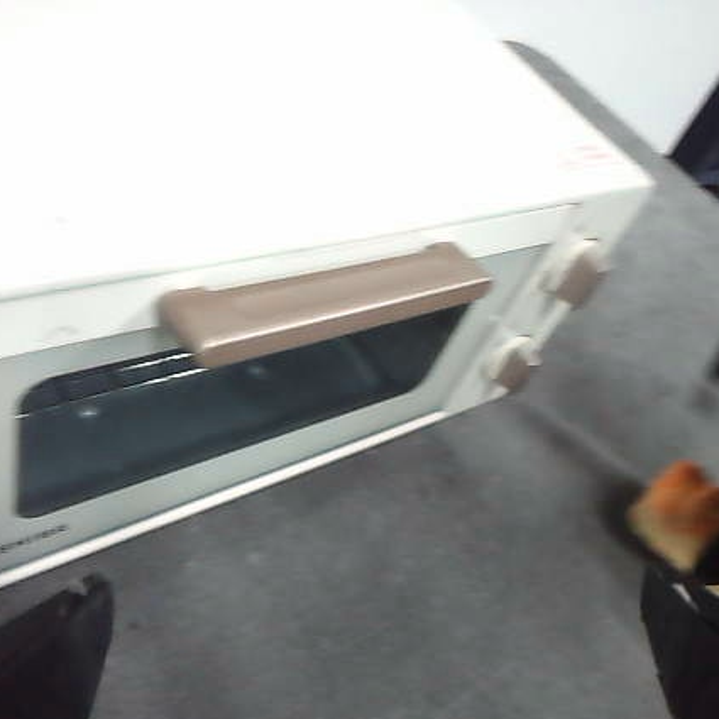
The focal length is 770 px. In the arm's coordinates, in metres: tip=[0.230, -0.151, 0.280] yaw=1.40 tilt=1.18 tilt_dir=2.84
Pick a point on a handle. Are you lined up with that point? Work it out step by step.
Handle: at (229, 325)
Going straight down, the gripper lands: below the image
Gap right in the image: about -0.033 m
Gap up in the image: about 0.123 m
Image right, in the arm's axes = (cos(yaw), sin(yaw)) = (cos(1.40), sin(1.40)) = (0.170, 0.985)
Image up, in the arm's axes = (-sin(yaw), cos(yaw)) = (-0.985, 0.170)
Move = gap right * image right + gap up * image up = -0.033 * (0.170, 0.985) + 0.123 * (-0.985, 0.170) = (-0.127, -0.012) m
Goal = tip + move = (0.230, -0.151) + (-0.127, -0.012) = (0.103, -0.163) m
Length of the move = sqrt((-0.127)^2 + (-0.012)^2) = 0.128 m
Lined up (within 0.02 m)? 0.128 >= 0.02, so no
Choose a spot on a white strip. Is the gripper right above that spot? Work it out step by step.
White strip: at (93, 545)
Going straight down, the gripper lands: below the image
Gap right in the image: about -0.071 m
Gap up in the image: about 0.142 m
Image right, in the arm's axes = (cos(yaw), sin(yaw)) = (cos(1.40), sin(1.40)) = (0.170, 0.985)
Image up, in the arm's axes = (-sin(yaw), cos(yaw)) = (-0.985, 0.170)
Move = gap right * image right + gap up * image up = -0.071 * (0.170, 0.985) + 0.142 * (-0.985, 0.170) = (-0.152, -0.046) m
Goal = tip + move = (0.230, -0.151) + (-0.152, -0.046) = (0.078, -0.197) m
Length of the move = sqrt((-0.152)^2 + (-0.046)^2) = 0.159 m
Lined up (within 0.02 m)? 0.159 >= 0.02, so no
